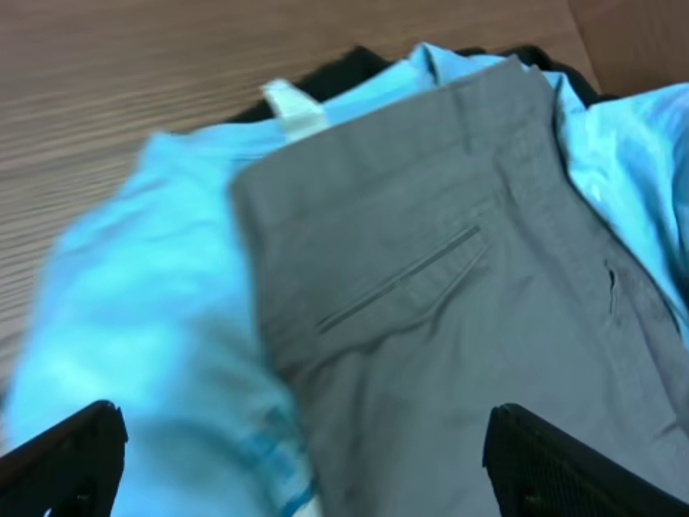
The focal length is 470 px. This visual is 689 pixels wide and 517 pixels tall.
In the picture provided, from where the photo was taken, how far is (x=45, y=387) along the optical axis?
0.704 feet

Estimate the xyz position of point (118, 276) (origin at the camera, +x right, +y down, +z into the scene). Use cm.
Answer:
(-11.6, 0.9, 23.0)

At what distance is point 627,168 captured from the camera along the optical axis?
33.4 cm

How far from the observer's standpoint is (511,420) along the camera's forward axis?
88mm

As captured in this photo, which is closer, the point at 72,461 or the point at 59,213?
the point at 72,461

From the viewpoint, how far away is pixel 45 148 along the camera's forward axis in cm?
25.2

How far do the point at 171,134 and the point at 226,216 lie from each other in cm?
6.8

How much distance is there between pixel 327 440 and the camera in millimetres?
251

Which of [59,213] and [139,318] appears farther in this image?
[59,213]

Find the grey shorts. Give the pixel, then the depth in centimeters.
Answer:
(465,287), 29.6 centimeters

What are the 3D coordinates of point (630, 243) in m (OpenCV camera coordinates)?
(0.191, -0.010, 0.329)

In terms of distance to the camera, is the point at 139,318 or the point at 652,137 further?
the point at 652,137

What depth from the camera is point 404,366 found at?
0.896 feet

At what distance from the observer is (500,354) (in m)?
0.297

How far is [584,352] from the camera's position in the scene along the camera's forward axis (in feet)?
1.037

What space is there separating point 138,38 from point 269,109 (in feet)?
0.311

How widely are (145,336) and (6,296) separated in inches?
3.46

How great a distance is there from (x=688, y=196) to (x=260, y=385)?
29.3cm
